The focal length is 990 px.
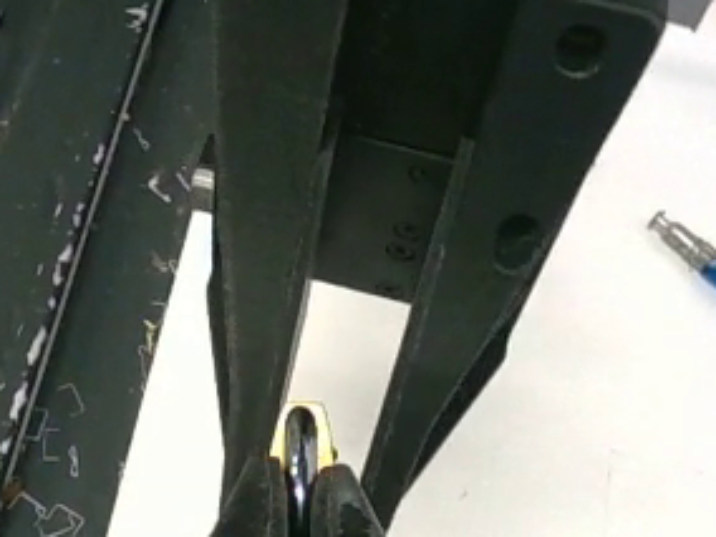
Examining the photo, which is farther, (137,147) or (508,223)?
(137,147)

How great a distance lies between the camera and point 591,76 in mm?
151

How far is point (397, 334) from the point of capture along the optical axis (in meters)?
0.41

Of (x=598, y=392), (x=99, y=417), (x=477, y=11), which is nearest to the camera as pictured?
(x=477, y=11)

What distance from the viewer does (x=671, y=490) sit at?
0.41 meters

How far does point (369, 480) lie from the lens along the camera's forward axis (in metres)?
0.18

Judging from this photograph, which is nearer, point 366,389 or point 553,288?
point 366,389

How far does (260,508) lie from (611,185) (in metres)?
0.38

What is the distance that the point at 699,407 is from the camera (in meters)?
0.43

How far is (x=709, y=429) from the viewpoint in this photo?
16.65 inches

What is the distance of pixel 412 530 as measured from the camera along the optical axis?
0.38 meters

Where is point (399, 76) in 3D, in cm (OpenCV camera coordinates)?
(0.7, -3.3, 17.7)

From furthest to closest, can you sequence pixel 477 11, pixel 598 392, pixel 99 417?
pixel 598 392
pixel 99 417
pixel 477 11

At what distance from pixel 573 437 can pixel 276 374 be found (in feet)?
0.86

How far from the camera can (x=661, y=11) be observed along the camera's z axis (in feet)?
0.48

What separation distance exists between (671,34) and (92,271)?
317 millimetres

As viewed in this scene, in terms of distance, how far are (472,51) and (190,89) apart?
307mm

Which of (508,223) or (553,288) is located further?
(553,288)

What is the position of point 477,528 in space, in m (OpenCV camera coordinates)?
(0.047, 0.102, 0.383)

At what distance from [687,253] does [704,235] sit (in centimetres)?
1.9

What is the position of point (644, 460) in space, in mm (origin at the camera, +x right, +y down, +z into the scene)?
(119, 80, 410)

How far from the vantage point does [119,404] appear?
1.285ft

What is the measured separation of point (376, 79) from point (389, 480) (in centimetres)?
7.1
